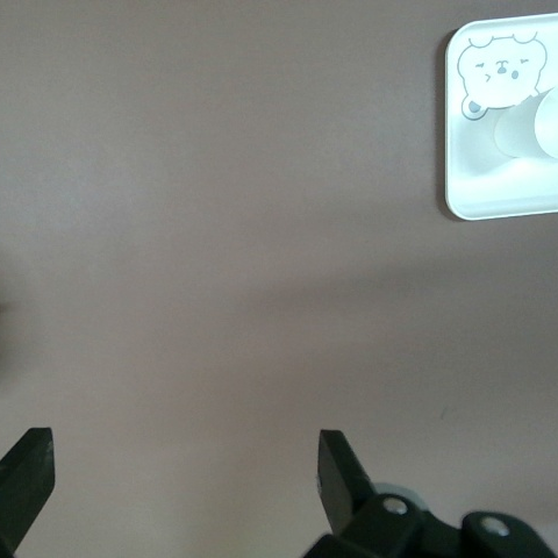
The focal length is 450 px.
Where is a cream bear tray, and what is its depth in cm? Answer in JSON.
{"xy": [503, 63], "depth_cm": 51.5}
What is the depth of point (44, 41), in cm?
50.5
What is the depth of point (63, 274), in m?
0.555
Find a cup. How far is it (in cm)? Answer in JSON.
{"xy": [542, 127], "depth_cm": 46.3}
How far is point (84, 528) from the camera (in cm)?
62.3
